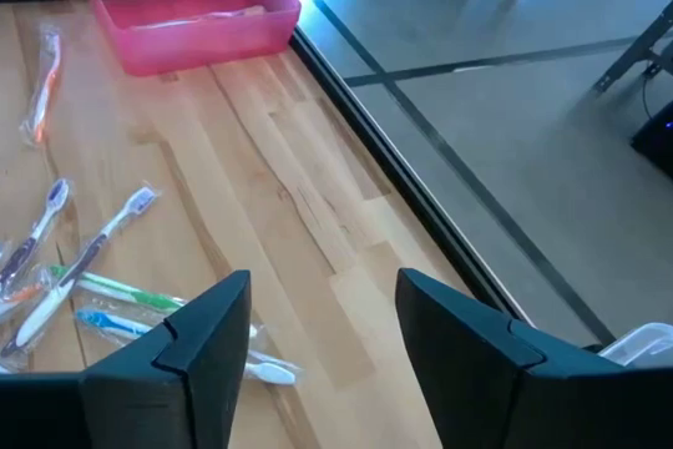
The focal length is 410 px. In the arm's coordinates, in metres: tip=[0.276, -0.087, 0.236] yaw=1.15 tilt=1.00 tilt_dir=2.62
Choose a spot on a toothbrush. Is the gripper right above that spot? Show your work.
Toothbrush: at (142, 198)
Spot straight below the gripper: (260, 437)
Offset right in the picture ~ -0.128 m
Offset up in the picture ~ 0.206 m
Picture right, in the arm's axes = (cos(yaw), sin(yaw)) = (cos(1.15), sin(1.15)) = (0.408, 0.913)
Picture up, in the arm's axes = (-sin(yaw), cos(yaw)) = (-0.913, 0.408)
Move = offset right * picture right + offset up * picture up = -0.128 * (0.408, 0.913) + 0.206 * (-0.913, 0.408) = (-0.240, -0.033) m
New position = tip + move = (0.276, -0.087) + (-0.240, -0.033) = (0.036, -0.120) m
Length of the move = sqrt((-0.240)**2 + (-0.033)**2) = 0.242 m
Lined up (within 0.02 m)? 0.242 >= 0.02, so no
